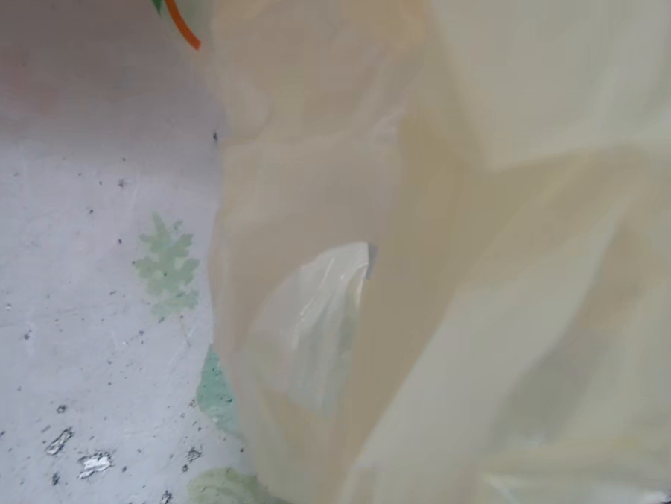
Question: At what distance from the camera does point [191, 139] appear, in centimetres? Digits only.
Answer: 18.2

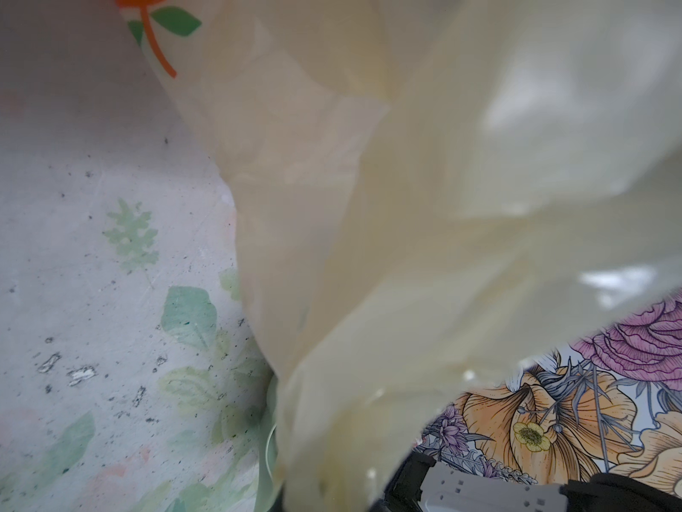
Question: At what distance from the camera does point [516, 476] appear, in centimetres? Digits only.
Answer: 68.9

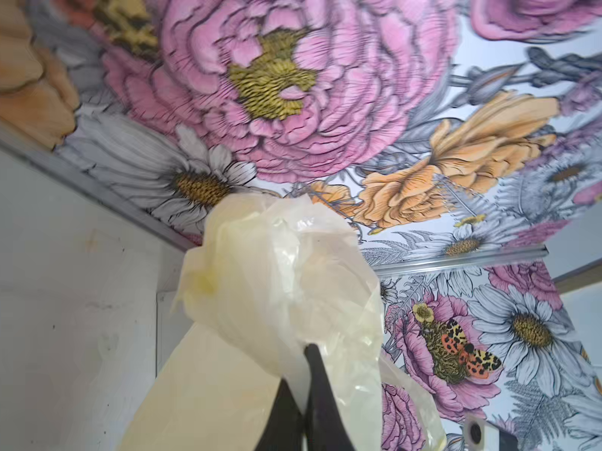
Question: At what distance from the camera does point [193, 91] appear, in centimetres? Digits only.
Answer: 27.8

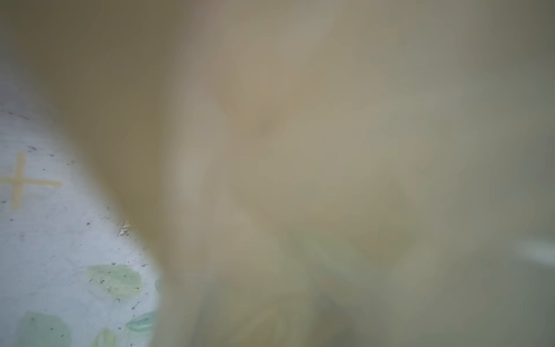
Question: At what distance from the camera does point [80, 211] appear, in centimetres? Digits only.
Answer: 13.0

